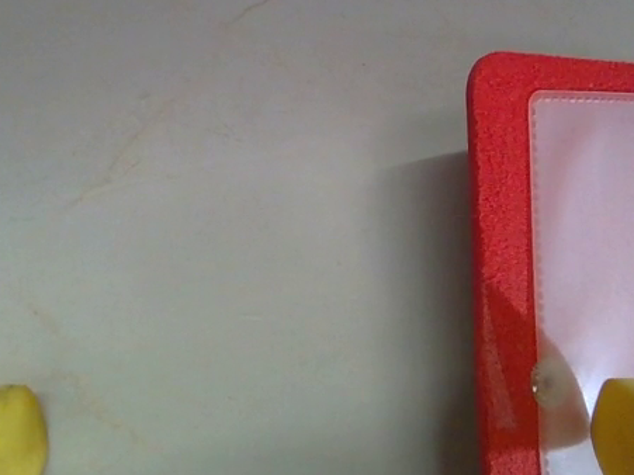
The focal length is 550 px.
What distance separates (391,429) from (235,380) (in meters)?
0.031

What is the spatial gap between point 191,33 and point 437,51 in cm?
4.8

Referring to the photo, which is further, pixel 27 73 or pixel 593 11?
pixel 593 11

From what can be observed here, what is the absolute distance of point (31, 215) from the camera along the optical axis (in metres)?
0.095

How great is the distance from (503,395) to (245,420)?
1.78 inches

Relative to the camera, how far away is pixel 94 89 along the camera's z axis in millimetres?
97

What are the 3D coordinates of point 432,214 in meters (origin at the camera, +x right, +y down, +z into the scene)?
(0.023, -0.005, 0.109)

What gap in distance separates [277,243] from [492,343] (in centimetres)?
4.1

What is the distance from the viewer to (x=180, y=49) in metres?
0.100

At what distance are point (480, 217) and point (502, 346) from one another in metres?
0.021

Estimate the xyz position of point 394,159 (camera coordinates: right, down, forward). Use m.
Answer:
(0.015, -0.015, 0.107)

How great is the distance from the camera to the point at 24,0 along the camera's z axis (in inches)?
3.71

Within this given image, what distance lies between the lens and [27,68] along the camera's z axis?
0.310 feet

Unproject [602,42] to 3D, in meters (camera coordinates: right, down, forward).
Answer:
(0.061, -0.042, 0.117)

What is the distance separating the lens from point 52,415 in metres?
0.096

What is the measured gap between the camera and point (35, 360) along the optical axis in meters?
0.095

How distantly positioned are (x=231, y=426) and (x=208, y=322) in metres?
0.019

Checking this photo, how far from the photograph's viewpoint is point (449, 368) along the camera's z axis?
0.110 meters

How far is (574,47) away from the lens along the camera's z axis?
11.5cm
